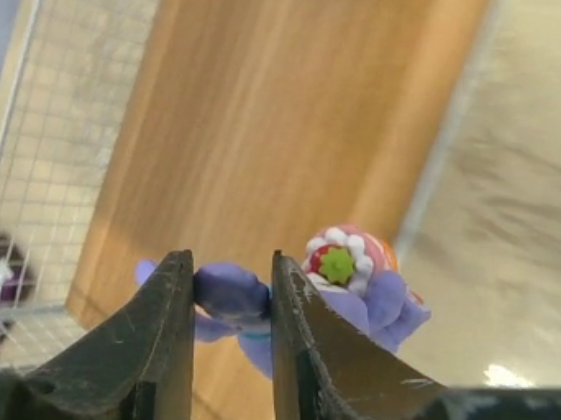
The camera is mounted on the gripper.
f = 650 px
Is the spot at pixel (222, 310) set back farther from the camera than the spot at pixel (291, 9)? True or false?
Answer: false
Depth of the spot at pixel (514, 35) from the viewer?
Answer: The spot at pixel (514, 35) sits about 256 millimeters away.
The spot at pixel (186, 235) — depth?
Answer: It's 342 millimeters away.
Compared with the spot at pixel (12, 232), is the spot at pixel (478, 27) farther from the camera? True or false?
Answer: false
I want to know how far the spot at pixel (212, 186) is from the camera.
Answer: It's roughly 332 millimeters from the lens.
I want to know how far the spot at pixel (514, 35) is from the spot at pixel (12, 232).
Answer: About 368 millimeters, straight-line.
